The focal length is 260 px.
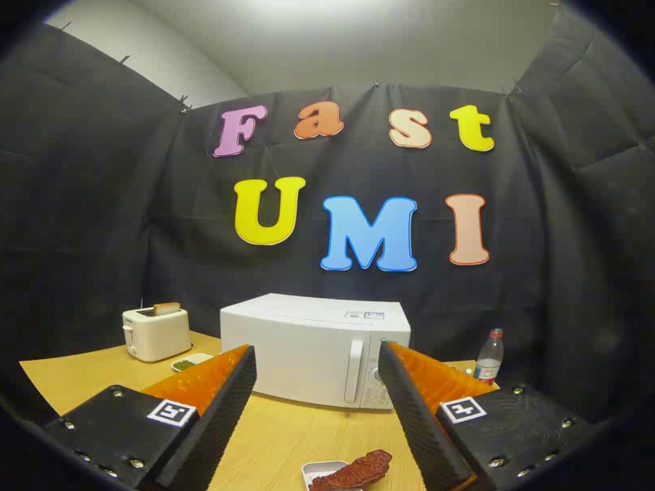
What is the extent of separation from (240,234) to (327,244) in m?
0.358

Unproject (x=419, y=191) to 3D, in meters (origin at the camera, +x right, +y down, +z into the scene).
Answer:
(0.339, -0.227, 0.915)

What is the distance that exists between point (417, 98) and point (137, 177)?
138.4 cm

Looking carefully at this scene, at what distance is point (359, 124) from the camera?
3.308 feet

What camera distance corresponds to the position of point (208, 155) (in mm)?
1119

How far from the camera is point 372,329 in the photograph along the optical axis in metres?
0.451

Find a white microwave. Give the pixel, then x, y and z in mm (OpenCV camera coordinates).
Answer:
(312,345), at (-28, 220, 474)

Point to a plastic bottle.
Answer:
(489,357)

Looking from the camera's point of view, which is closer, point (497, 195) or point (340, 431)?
point (340, 431)

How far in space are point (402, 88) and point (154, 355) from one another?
1.562 meters

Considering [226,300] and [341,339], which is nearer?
[341,339]

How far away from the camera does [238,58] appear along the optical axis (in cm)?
190.2

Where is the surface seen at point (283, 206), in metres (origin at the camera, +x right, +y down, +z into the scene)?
(-0.171, -0.172, 1.002)

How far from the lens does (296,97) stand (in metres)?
1.110

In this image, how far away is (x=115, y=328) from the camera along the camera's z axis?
2.667 ft

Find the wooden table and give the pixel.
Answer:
[280, 443]

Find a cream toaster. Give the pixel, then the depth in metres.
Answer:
(155,333), 0.593 metres

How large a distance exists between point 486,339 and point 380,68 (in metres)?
2.635

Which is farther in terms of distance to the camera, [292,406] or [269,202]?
[269,202]

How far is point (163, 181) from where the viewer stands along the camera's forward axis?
1099 mm

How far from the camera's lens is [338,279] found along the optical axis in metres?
0.913
